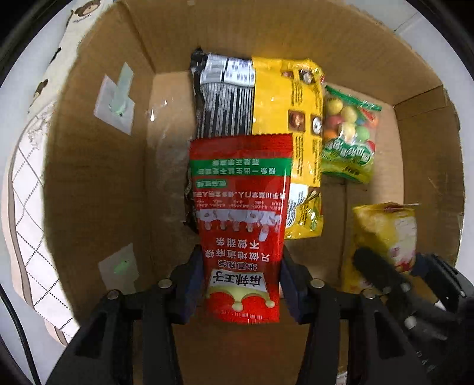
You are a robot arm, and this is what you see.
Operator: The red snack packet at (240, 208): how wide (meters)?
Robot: 0.049
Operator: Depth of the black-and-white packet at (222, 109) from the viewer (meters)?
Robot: 0.120
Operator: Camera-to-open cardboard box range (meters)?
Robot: 0.084
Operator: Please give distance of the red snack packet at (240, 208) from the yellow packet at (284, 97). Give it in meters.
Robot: 0.091
